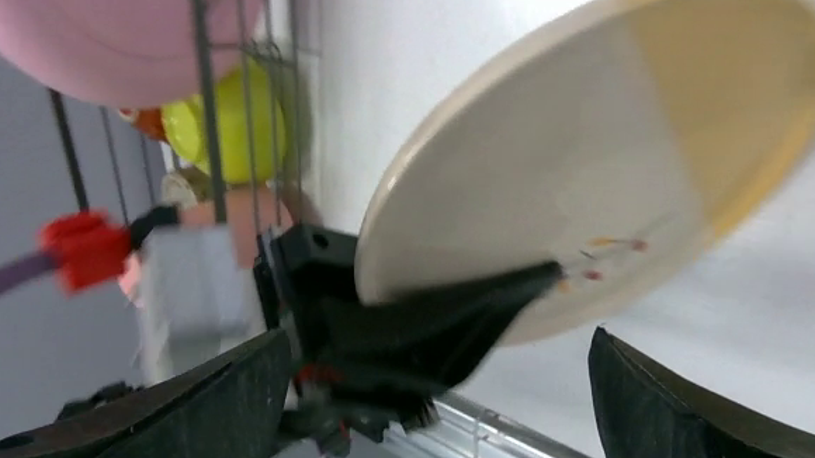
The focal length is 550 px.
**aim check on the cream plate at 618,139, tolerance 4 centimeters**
No

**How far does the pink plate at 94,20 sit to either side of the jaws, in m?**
It's 0.213 meters to the left.

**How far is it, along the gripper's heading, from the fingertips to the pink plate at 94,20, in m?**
Still 0.244 meters.

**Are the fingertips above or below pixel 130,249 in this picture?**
The fingertips appear below pixel 130,249 in the picture.

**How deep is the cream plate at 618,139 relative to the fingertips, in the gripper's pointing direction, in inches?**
Estimated 3.6 inches.

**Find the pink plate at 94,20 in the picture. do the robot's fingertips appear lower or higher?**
The robot's fingertips are lower in the picture.

